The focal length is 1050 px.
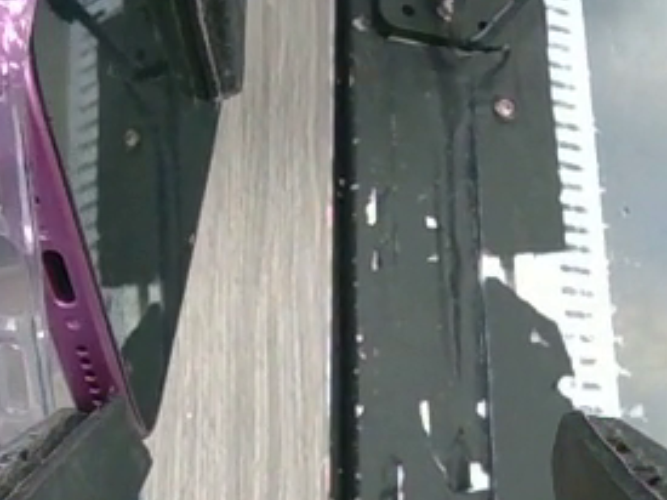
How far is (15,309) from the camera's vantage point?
0.133m

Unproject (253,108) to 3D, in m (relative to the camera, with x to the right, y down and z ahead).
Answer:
(-0.034, -0.061, 0.461)

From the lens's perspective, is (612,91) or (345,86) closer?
(345,86)

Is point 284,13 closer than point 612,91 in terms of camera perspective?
Yes

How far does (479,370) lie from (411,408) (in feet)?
0.125

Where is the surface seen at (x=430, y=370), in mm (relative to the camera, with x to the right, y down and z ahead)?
(42, 52, 446)

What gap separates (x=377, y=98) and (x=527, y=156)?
7.9 centimetres

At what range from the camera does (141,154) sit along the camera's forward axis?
0.171 meters

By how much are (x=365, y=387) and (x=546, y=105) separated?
0.584ft

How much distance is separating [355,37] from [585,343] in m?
0.177

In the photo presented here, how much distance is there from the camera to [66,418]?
0.136 meters

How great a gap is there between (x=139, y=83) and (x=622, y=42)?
0.427 metres

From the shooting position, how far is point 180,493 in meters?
0.393

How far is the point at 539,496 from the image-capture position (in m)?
0.439

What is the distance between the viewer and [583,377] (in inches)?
18.47

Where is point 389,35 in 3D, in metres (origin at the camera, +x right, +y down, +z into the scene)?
(0.027, -0.100, 0.498)

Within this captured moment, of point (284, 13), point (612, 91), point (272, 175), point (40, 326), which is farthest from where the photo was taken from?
point (612, 91)

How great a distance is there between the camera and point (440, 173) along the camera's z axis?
482mm

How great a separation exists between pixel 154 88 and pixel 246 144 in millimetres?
271

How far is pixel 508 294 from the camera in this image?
1.541 feet

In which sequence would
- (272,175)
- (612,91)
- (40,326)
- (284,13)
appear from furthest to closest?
(612,91) → (284,13) → (272,175) → (40,326)

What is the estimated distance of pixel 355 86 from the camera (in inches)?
19.03

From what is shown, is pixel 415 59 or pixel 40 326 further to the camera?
pixel 415 59
